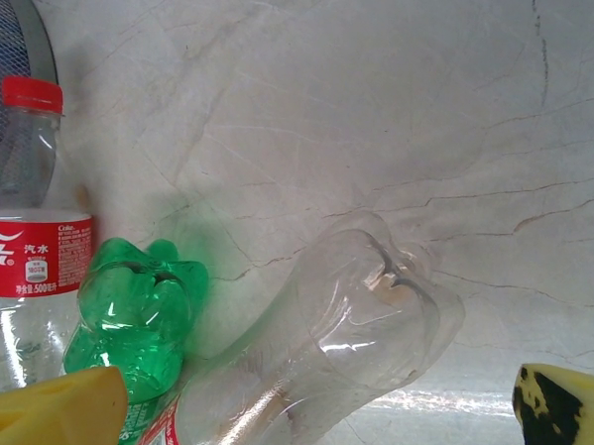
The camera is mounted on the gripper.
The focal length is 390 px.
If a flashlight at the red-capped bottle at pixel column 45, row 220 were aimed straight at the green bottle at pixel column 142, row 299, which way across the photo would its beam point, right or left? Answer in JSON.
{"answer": "right"}

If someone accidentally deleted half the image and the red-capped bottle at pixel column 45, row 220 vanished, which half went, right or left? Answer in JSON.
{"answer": "left"}

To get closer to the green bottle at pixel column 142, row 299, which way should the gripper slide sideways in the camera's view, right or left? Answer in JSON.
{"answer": "left"}

